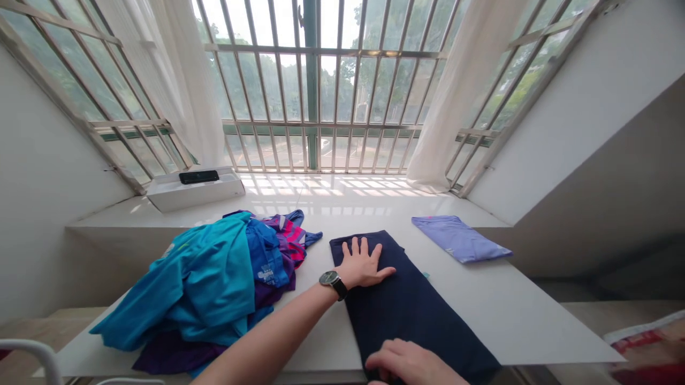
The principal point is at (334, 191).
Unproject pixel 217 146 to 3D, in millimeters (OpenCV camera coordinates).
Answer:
(-695, -357, 987)

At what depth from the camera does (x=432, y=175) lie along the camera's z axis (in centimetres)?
99.4

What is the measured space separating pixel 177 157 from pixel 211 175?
1.569 feet

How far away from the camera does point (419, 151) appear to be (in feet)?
3.27

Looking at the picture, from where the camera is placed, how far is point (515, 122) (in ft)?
2.16

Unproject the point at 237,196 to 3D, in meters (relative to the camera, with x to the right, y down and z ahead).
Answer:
(-0.521, 0.032, 0.900)

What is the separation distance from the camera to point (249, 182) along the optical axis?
3.721ft

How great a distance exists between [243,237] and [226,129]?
972 millimetres

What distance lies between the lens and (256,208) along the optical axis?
1.59 metres

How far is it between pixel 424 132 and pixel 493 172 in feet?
1.44

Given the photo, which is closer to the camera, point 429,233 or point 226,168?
point 429,233

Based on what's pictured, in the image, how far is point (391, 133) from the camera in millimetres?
1070

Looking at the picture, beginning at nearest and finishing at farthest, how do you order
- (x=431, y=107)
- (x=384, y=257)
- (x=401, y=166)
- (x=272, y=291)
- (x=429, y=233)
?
(x=272, y=291) < (x=384, y=257) < (x=429, y=233) < (x=431, y=107) < (x=401, y=166)

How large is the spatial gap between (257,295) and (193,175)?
0.90 m

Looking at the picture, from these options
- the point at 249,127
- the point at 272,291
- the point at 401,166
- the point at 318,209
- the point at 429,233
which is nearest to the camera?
the point at 272,291

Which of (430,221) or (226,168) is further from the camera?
(226,168)

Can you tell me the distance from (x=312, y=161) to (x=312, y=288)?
1080 mm

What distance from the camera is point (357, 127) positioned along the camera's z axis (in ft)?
3.41

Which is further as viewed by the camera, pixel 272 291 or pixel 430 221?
pixel 430 221

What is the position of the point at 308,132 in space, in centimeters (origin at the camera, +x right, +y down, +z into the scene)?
(-16.3, -52.0, 109.5)

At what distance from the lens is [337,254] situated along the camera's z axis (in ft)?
1.47

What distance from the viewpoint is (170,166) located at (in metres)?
1.05

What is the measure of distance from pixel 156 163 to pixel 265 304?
122.9 centimetres
